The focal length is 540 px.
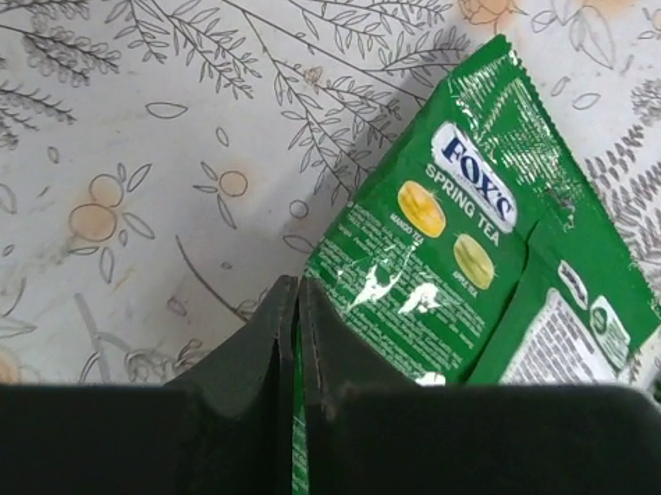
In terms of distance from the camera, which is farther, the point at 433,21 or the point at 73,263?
the point at 433,21

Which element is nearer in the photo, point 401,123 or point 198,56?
point 198,56

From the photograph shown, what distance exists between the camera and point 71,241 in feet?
0.497

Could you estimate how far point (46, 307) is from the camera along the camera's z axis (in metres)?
0.152

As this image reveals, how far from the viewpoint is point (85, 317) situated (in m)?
0.156

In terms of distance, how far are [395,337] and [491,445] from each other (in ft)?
0.411

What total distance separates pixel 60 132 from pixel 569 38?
17.5 centimetres

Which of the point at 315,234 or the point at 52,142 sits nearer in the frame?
the point at 52,142

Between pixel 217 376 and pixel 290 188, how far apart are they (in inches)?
3.74

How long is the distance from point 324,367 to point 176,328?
0.091 metres

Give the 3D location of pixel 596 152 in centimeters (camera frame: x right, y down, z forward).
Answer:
(10.1, -3.6, 20.7)

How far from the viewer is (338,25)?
167 mm

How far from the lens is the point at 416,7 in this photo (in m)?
0.174

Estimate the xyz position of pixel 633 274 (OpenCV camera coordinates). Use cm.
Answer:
(11.2, 1.0, 20.3)

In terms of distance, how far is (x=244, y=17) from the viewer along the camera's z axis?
0.157 meters

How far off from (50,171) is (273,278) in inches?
2.85

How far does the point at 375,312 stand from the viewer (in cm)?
15.5

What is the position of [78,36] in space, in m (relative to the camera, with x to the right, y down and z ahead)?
(-0.070, -0.058, 0.143)

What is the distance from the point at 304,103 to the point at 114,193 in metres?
0.063

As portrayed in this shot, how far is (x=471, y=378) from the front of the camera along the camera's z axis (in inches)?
6.57

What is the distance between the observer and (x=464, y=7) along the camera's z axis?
7.07 inches
